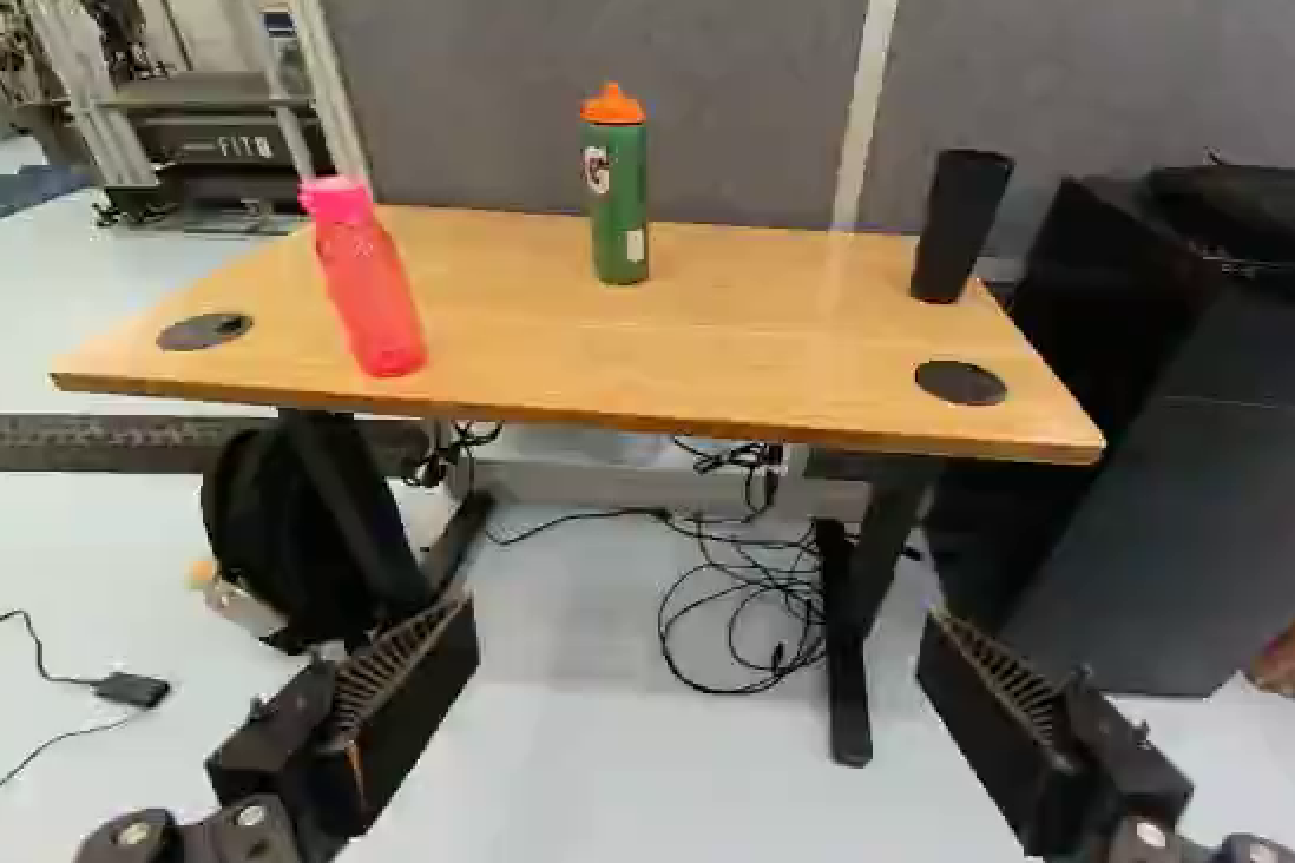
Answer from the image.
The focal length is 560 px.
The black cup located at (961, 229) and the green bottle located at (621, 196) sit about 42.4 centimeters from each other.
The physical width of the pink bottle located at (371, 291) comes out to 7.3 centimeters.
Measured across, the green bottle located at (621, 196) comes to 7.9 centimeters.
Seen from the camera, the black cup located at (961, 229) lies at a depth of 69.6 centimeters.
Between the counter located at (678, 350) and the pink bottle located at (371, 291), the object deeper in the scene is the counter.
